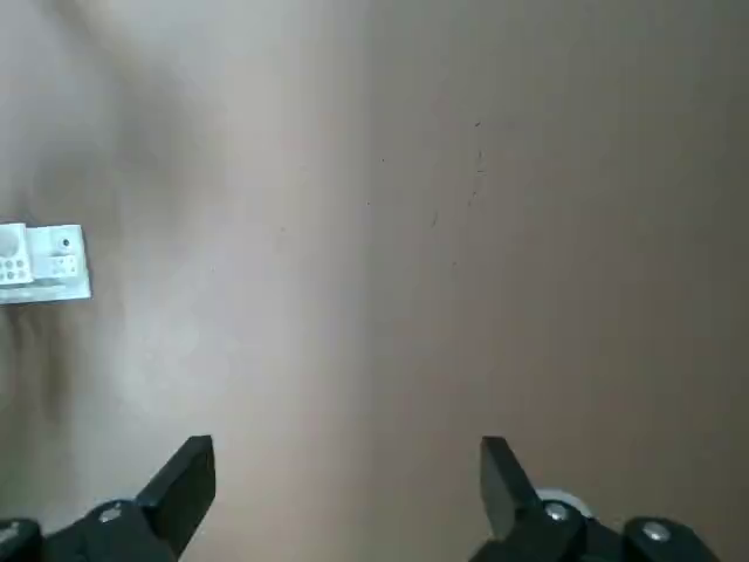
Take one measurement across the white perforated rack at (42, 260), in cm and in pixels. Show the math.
Real span ≈ 9.9 cm
Edges: (45, 227), (45, 300)
Span in the image = 300 − 227 = 73 px
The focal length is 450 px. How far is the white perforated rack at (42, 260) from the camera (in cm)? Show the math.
Distance = focal length × real span / span in the image = 450 × 9.9 / 73 = 61.0 cm
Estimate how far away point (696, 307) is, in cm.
56.8
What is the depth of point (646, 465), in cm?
59.4
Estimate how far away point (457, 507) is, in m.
0.618
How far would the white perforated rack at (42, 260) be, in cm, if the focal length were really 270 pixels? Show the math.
Distance = focal length × real span / span in the image = 270 × 9.9 / 73 = 36.6 cm
